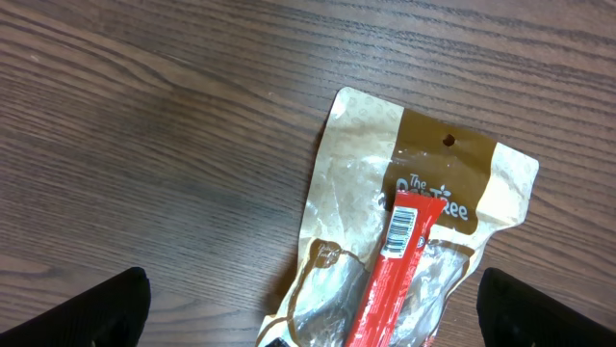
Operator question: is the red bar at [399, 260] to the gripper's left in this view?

No

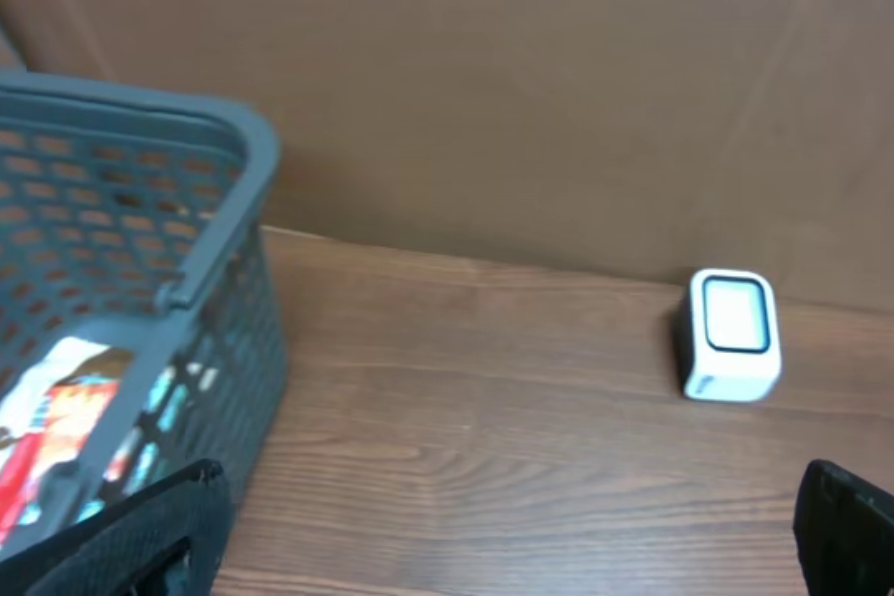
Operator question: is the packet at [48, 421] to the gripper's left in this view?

Yes

